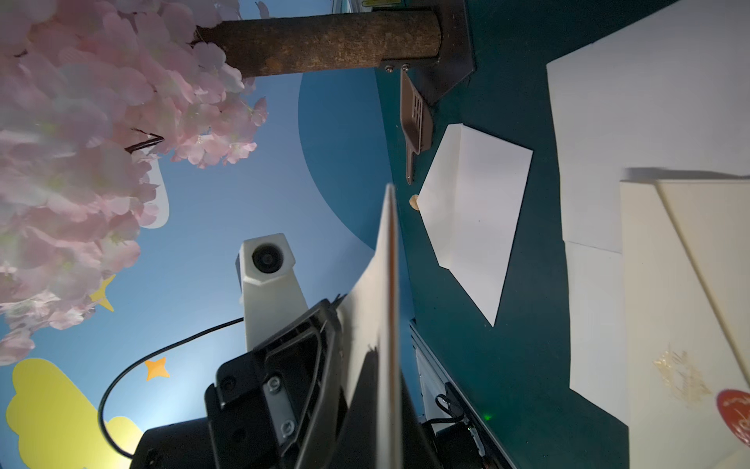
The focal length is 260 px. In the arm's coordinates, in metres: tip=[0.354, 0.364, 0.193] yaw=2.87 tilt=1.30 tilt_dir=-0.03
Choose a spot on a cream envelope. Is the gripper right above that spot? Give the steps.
Cream envelope: at (686, 220)
Spot straight below the gripper: (719, 259)
Offset right in the image ≈ -0.019 m
Offset up in the image ≈ 0.009 m
Image right, in the arm's axes = (cos(yaw), sin(yaw)) = (cos(2.87), sin(2.87)) = (-0.963, 0.268)
Image up, in the arm's axes = (-sin(yaw), cos(yaw)) = (-0.268, -0.963)
Move = offset right * image right + offset up * image up = -0.019 * (-0.963, 0.268) + 0.009 * (-0.268, -0.963) = (0.016, -0.014) m
Goal = tip + move = (0.354, 0.364) + (0.016, -0.014) = (0.370, 0.350) m
Distance to move = sqrt(0.016^2 + (-0.014)^2) = 0.021 m
Lined up (within 0.02 m)? 0.021 >= 0.02, so no
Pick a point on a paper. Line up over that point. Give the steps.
Paper: at (475, 181)
Spot straight below the gripper: (719, 259)
Offset right in the image ≈ -0.187 m
Offset up in the image ≈ -0.068 m, ignoring height (the point only appears above the landing spot because of the viewpoint)
Image right, in the arm's axes = (cos(yaw), sin(yaw)) = (cos(2.87), sin(2.87)) = (-0.963, 0.268)
Image up, in the arm's axes = (-sin(yaw), cos(yaw)) = (-0.268, -0.963)
Move = offset right * image right + offset up * image up = -0.187 * (-0.963, 0.268) + (-0.068) * (-0.268, -0.963) = (0.198, 0.015) m
Goal = tip + move = (0.354, 0.364) + (0.198, 0.015) = (0.552, 0.379) m
Distance to move = sqrt(0.198^2 + 0.015^2) = 0.199 m
Lined up already (within 0.02 m)? 0.199 >= 0.02, so no
